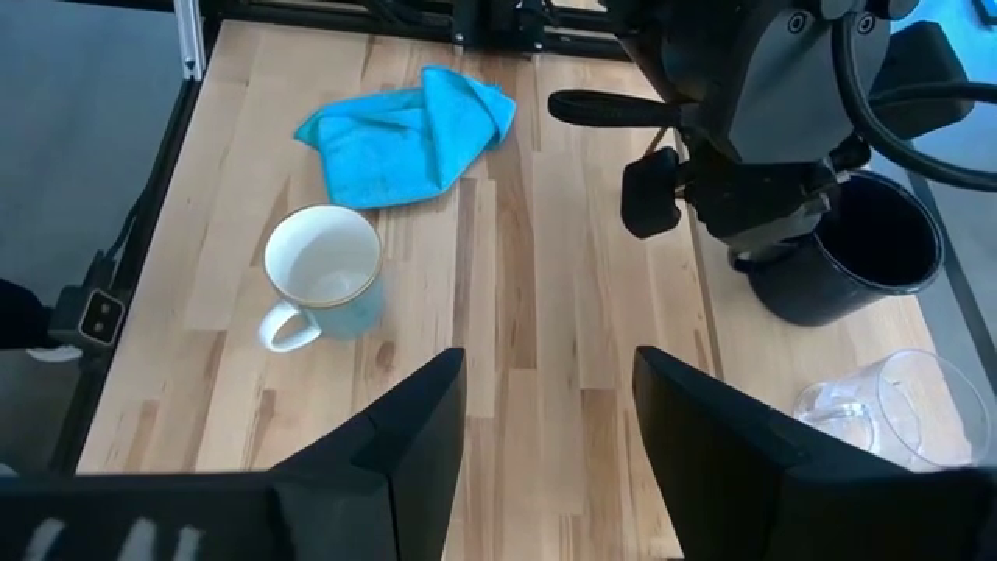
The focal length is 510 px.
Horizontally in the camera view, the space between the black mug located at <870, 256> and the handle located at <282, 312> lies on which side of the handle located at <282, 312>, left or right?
right
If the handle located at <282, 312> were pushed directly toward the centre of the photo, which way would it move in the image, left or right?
right
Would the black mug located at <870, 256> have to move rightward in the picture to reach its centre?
no
